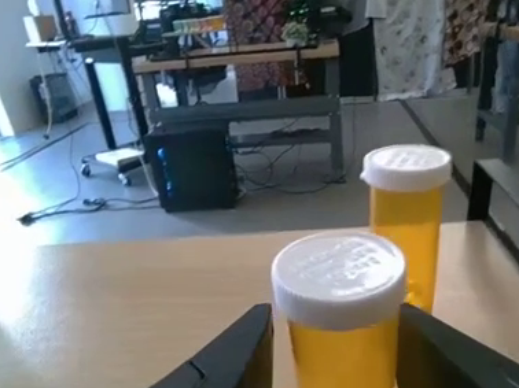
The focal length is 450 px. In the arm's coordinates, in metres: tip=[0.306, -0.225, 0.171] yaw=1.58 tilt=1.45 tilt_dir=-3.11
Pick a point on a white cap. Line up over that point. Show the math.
White cap: at (338, 269)
Spot straight below the gripper: (340, 320)
Offset right in the picture ≈ 0.000 m
Offset up in the picture ≈ -0.009 m, ignoring height (the point only appears above the landing spot because of the viewpoint)
Picture right, in the arm's axes = (cos(yaw), sin(yaw)) = (cos(1.58), sin(1.58)) = (-0.009, 1.000)
Picture up, in the arm's axes = (-sin(yaw), cos(yaw)) = (-1.000, -0.009)
Move = offset right * picture right + offset up * picture up = 0.000 * (-0.009, 1.000) + (-0.009) * (-1.000, -0.009) = (0.009, 0.000) m
Goal = tip + move = (0.306, -0.225) + (0.009, 0.000) = (0.315, -0.225) m
Distance to move = sqrt(0.009^2 + 0.000^2) = 0.009 m
Already lined up (within 0.02 m)? 0.009 < 0.02, so yes
